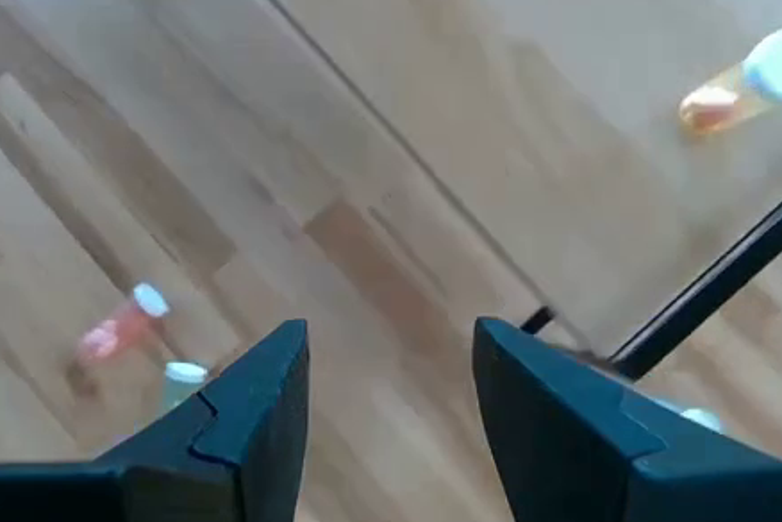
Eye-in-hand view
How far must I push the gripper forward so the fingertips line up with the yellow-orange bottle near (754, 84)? about 134 millimeters
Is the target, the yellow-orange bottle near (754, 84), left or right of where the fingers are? right
